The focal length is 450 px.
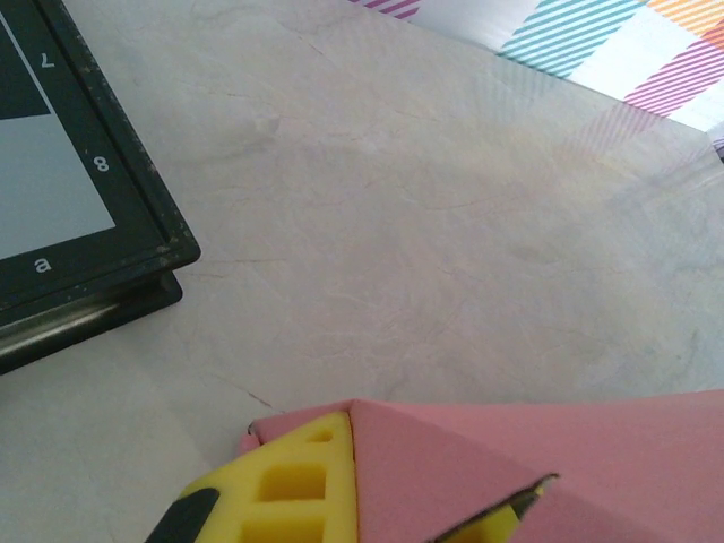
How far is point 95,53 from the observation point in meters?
0.19

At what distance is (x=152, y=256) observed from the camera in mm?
129

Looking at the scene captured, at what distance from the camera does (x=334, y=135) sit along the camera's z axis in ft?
0.80

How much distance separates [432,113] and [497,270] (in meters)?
0.11

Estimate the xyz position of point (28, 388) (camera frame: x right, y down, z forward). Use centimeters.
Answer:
(-10.2, 3.6, 13.7)

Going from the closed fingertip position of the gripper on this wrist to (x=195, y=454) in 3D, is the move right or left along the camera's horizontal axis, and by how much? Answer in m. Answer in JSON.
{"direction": "left", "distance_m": 0.056}

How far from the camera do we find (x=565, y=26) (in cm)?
36.1

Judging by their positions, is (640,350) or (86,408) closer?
(86,408)

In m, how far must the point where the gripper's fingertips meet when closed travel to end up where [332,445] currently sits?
0.02

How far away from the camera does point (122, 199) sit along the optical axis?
0.435 feet

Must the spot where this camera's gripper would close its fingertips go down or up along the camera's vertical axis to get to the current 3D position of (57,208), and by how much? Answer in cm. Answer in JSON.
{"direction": "up", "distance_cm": 5.3}

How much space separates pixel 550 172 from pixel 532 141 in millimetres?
28

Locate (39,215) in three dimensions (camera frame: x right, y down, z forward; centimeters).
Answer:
(-8.6, -1.6, 12.0)

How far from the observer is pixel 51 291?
0.12 m

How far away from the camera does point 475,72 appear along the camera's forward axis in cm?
33.9

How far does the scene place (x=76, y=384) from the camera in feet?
0.47

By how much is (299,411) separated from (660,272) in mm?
346

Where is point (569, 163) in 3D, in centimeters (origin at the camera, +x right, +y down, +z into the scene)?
(17.2, -8.8, 35.4)

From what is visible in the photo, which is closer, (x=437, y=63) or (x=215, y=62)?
(x=215, y=62)

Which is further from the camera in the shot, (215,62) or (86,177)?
(215,62)

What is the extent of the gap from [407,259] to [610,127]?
31.4cm

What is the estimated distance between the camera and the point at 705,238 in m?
0.42

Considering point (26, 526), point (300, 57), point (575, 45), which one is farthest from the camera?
point (575, 45)

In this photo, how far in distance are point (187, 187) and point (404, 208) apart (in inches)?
4.48

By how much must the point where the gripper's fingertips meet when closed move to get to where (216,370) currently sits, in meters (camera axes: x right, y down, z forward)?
(-0.053, 0.001, 0.073)

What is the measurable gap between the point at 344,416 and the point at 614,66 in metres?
0.46

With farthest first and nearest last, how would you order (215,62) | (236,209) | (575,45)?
(575,45)
(215,62)
(236,209)
